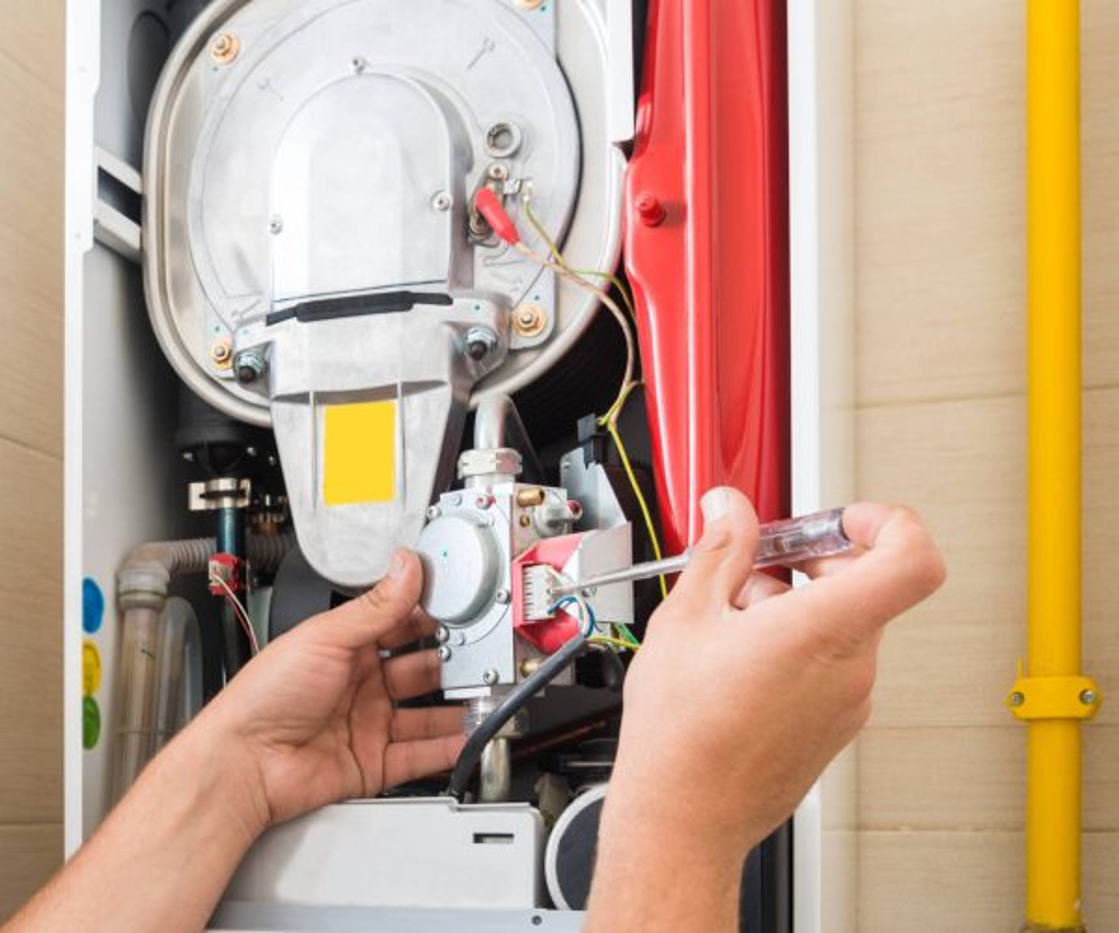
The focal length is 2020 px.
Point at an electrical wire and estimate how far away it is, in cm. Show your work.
Position in the image: (620, 316)
Edge pixels: (526, 193), (664, 596)
Size in pixels = √((664 − 526)² + (596 − 193)²) = 426 px
Actual size ≈ 21.2 cm
Distance from the camera = focal length × actual size / size in pixels = 2020 × 21.2 / 426 = 100.5 cm
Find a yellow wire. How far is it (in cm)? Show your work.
Position in the image: (577, 271)
Edge pixels: (523, 202), (636, 312)
Size in pixels = √((636 − 523)² + (312 − 202)²) = 158 px
Actual size ≈ 7.8 cm
Distance from the camera = focal length × actual size / size in pixels = 2020 × 7.8 / 158 = 99.7 cm
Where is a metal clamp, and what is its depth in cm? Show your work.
Position in the image: (1054, 698)
Edge pixels: (1008, 698), (1103, 696)
Size in pixels = √((1103 − 1008)² + (698 − 696)²) = 95 px
Actual size ≈ 5.0 cm
Distance from the camera = focal length × actual size / size in pixels = 2020 × 5.0 / 95 = 106.3 cm
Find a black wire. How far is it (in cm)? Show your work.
Position in the image: (508, 713)
Edge pixels: (448, 793), (580, 633)
Size in pixels = √((580 − 448)² + (793 − 633)²) = 207 px
Actual size ≈ 9.3 cm
Distance from the camera = focal length × actual size / size in pixels = 2020 × 9.3 / 207 = 90.8 cm
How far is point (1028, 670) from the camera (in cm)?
109.3
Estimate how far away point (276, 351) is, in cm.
103.4
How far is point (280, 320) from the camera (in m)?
1.04
